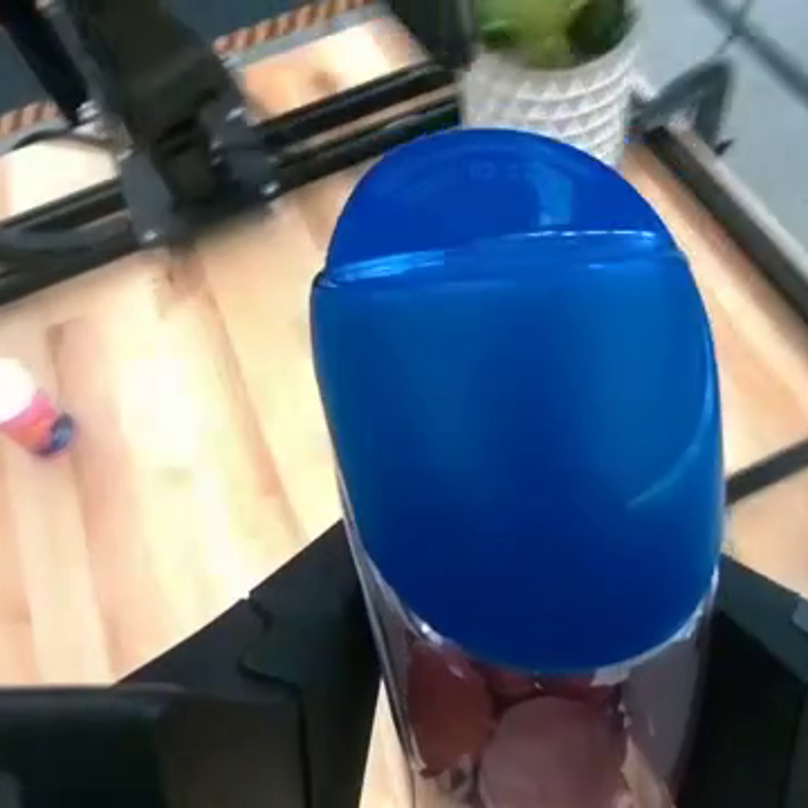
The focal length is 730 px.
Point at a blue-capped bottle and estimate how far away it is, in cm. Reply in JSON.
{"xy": [512, 326], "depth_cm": 6.9}
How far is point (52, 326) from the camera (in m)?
0.594
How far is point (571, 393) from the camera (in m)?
0.068
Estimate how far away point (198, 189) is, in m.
0.595
